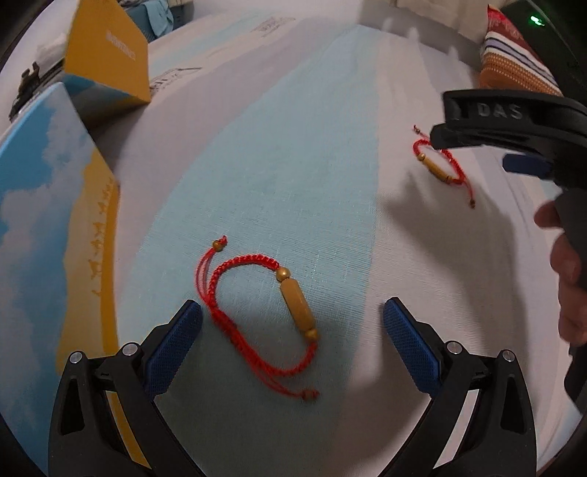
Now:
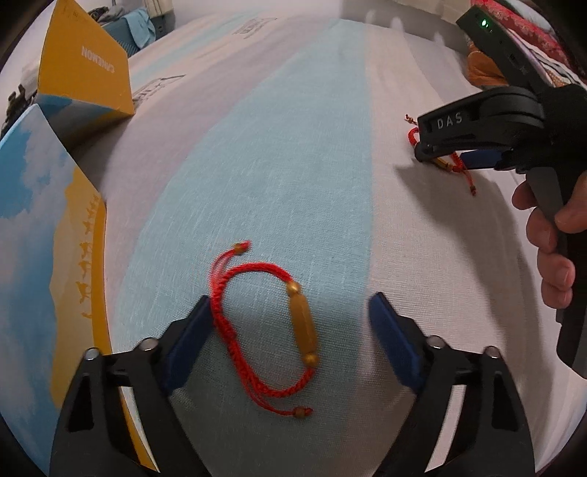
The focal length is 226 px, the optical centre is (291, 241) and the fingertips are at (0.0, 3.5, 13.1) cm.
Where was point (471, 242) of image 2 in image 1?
[465, 250]
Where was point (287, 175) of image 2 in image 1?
[297, 176]
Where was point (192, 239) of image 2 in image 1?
[204, 228]
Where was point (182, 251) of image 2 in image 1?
[194, 238]
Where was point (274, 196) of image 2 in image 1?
[285, 194]
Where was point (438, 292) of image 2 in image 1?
[430, 293]
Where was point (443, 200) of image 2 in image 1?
[442, 209]
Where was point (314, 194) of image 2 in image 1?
[321, 195]
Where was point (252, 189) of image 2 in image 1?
[264, 187]
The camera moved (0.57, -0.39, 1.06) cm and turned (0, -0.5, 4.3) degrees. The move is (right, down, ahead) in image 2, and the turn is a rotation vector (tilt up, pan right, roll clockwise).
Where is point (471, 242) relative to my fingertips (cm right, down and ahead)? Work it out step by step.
In image 1: (465, 250)
Lens distortion: too large to triangulate
Depth ~ 13.1 cm
Right of the camera ~ 13.6 cm
Down from the camera ~ 0.1 cm
From the fingertips = (right, down, depth) - fingertips = (13.6, 0.1, 13.1) - (0.0, 3.5, 13.1) = (13.6, -3.4, 0.0) cm
Between the fingers? no
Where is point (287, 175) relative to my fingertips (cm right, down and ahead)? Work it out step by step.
In image 1: (297, 176)
Lens distortion: small
Corrected for the turn = (297, 176) rotated by (0, 0.5, -4.3) degrees = (294, 176)
Disparity in x = 294 - 287 = 7 px, too small to triangulate
Depth ~ 15.7 cm
Right of the camera = (x - centre x) * depth / focal length = (287 - 291) * 15.7 / 226 = -0.3 cm
Down from the camera = (y - centre y) * depth / focal length = (175 - 241) * 15.7 / 226 = -4.6 cm
From the fingertips = (right, down, depth) - fingertips = (-0.3, -4.6, 15.7) - (0.0, 3.5, 13.1) = (-0.3, -8.1, 2.6) cm
Between the fingers? no
